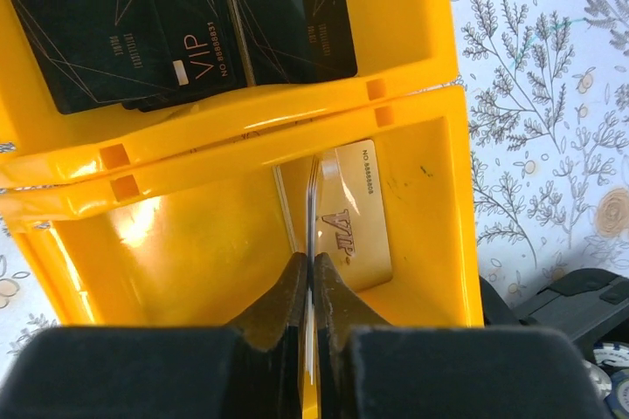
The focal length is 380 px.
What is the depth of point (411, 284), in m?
0.210
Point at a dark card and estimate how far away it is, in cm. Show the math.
Location: (97, 39)
Edge pixels: (37, 57), (161, 31)
Span in pixels = √((161 − 37)² + (57 − 31)²) = 127 px
True span ≈ 5.3 cm
Depth = focal length × true span / span in pixels = 380 × 5.3 / 127 = 15.9 cm
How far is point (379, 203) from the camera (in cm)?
21.5
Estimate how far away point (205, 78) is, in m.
0.181
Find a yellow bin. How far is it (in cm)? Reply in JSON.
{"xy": [2, 98], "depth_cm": 12.9}
